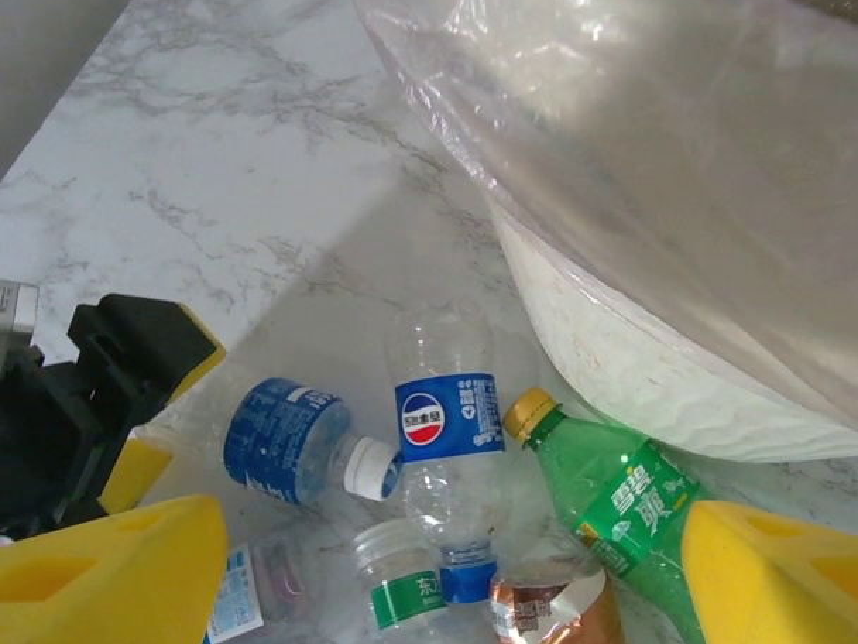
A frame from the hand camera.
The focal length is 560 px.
Q: If the robot grabbed at the view's centre and missed the green bottle at (623, 496), on which side of the green bottle at (623, 496) did that attempt land, left or right?
A: Left
Q: If the two vertical halves of the frame changed places, would the green bottle at (623, 496) be found to the right of the centre line?
A: No
